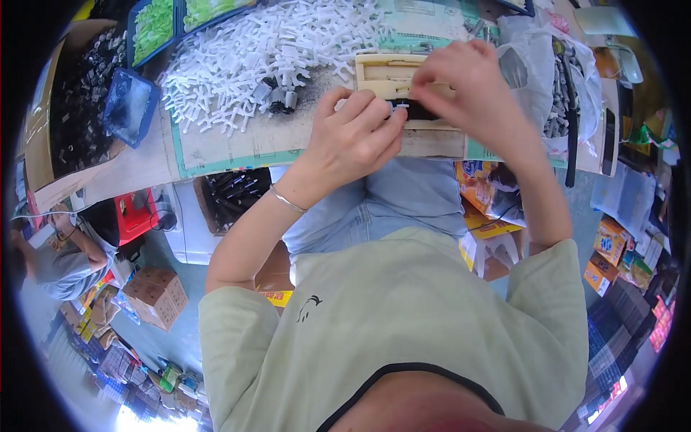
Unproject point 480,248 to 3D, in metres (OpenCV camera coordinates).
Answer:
(0.472, 0.115, 0.695)

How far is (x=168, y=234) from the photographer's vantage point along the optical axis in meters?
0.77

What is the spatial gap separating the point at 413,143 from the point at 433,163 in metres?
0.06

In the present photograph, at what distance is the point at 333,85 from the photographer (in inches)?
8.96

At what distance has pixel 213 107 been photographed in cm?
23.3

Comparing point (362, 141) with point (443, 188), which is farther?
point (443, 188)

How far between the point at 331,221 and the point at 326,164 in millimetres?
169

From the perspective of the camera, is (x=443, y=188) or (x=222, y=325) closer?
(x=222, y=325)

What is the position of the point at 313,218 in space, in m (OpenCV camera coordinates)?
(-0.058, 0.003, 0.357)

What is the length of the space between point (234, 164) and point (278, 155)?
0.07 meters

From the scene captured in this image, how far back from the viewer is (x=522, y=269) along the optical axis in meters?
0.21

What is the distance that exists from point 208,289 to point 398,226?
1.011 feet

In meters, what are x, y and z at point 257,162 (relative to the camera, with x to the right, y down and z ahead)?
(-0.120, -0.070, 0.266)

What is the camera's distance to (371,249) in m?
0.28

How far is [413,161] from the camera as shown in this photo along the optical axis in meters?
0.29

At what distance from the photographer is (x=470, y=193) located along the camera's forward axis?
736mm

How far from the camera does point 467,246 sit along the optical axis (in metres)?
0.69

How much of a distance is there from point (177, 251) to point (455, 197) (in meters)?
1.11

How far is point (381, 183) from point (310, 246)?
170 mm

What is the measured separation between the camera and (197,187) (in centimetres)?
58.0
